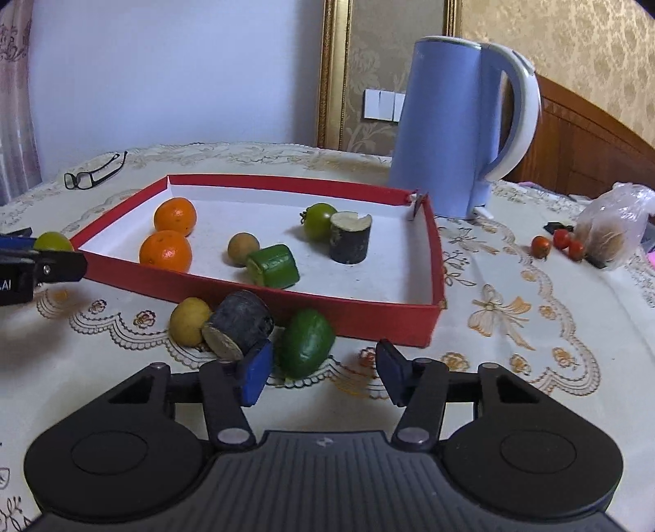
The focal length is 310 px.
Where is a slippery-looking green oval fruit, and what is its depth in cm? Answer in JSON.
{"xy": [305, 342], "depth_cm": 15.2}
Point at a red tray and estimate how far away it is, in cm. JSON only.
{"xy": [360, 315], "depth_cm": 17.3}
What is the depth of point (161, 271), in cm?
18.5
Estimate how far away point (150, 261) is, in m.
0.203
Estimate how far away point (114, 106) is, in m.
0.781
